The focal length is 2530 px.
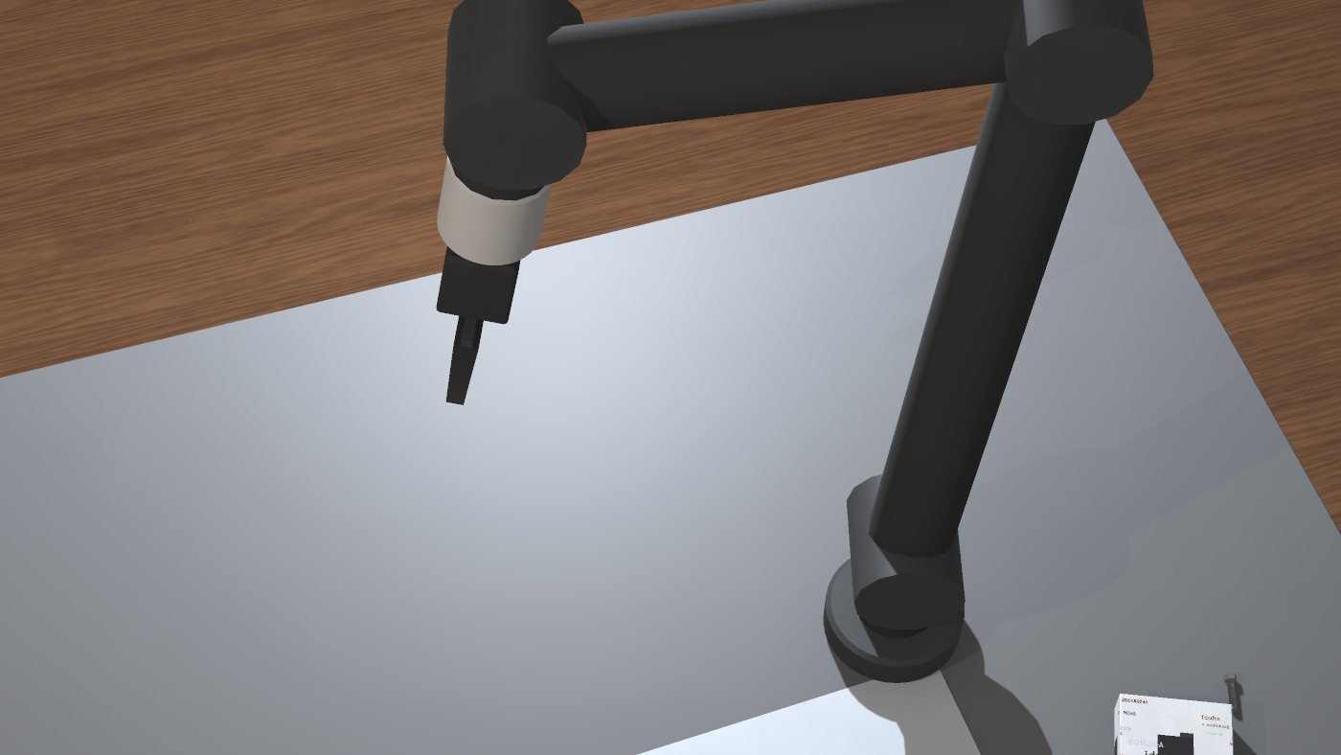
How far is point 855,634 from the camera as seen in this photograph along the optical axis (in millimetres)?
2079

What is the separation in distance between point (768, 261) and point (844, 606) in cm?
39.9

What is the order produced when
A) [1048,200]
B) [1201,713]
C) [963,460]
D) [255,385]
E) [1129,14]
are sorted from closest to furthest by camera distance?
[1129,14]
[1048,200]
[963,460]
[1201,713]
[255,385]

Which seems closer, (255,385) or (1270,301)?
(255,385)

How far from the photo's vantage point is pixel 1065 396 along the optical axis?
7.447 feet

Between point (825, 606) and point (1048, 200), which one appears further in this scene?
point (825, 606)

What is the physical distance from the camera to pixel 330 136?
341.3 cm

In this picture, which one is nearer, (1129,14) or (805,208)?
(1129,14)

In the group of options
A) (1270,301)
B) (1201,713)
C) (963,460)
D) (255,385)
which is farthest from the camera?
(1270,301)

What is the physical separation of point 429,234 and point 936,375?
5.285ft

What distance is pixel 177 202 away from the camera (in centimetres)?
334.0

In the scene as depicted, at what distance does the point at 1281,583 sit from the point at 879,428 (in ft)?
1.212

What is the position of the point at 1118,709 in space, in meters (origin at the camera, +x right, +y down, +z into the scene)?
(0.364, 0.270, 2.062)

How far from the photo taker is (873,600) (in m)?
2.000

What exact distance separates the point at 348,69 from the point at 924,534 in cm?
175.1

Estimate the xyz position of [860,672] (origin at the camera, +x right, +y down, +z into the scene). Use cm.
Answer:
(15.7, 24.3, 208.9)

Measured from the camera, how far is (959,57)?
4.997 feet

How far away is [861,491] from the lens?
6.666 ft

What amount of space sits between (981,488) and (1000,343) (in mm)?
474

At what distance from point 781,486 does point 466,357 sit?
53.9 centimetres

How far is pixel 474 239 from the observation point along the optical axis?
1656 mm

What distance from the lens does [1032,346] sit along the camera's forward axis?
2.302 meters

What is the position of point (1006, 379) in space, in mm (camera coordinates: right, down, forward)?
(241, 2, 1815)
